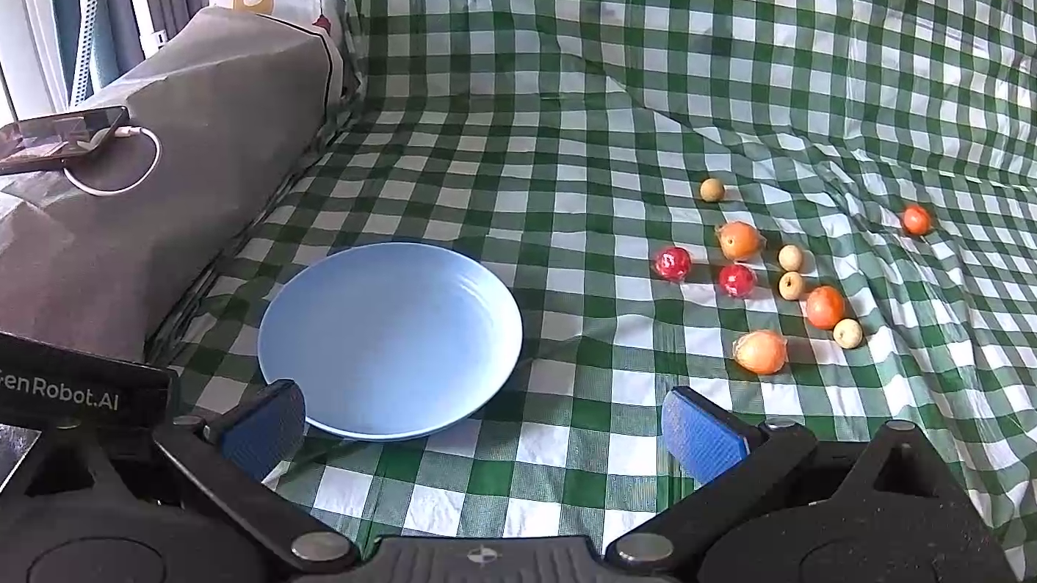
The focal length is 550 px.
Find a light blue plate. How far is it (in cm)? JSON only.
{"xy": [394, 341], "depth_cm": 41.1}
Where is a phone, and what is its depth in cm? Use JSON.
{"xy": [51, 142], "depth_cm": 33.6}
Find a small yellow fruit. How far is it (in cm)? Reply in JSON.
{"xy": [847, 335], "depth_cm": 39.5}
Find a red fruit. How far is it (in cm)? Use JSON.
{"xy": [672, 261], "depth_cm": 46.6}
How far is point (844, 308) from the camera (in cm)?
41.6
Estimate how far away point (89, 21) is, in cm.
61.7
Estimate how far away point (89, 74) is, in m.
0.732
